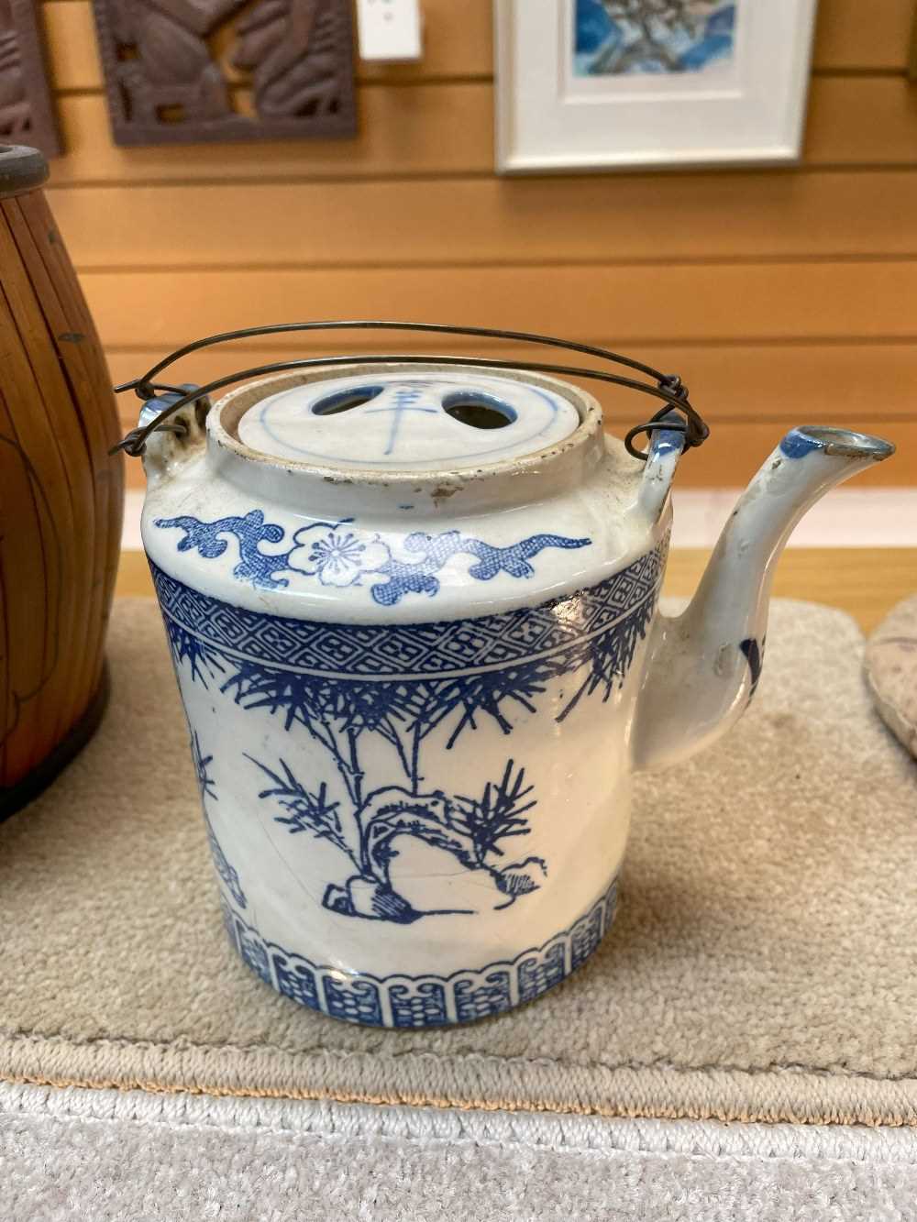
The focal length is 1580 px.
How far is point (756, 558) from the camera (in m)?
0.386
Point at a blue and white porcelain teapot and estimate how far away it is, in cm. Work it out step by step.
Location: (440, 660)
Opposite edges: (343, 1015), (526, 336)
Span in pixels = √((526 - 343)² + (1015 - 336)²) = 703 px
Actual span ≈ 16.5 cm
Depth = focal length × actual span / span in pixels = 1580 × 16.5 / 703 = 37.1 cm
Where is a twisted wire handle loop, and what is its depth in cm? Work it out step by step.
Location: (648, 388)
Opposite edges: (116, 388), (678, 378)
Span in pixels = √((678 - 116)² + (388 - 378)²) = 562 px
Actual span ≈ 13.6 cm
Depth = focal length × actual span / span in pixels = 1580 × 13.6 / 562 = 38.2 cm
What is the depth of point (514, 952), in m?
0.400
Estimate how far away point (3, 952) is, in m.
0.437
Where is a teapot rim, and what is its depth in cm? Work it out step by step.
Location: (409, 477)
Opposite edges: (207, 425), (603, 436)
Span in pixels = √((603 - 207)² + (436 - 425)²) = 396 px
Actual span ≈ 9.2 cm
Depth = focal length × actual span / span in pixels = 1580 × 9.2 / 396 = 36.7 cm
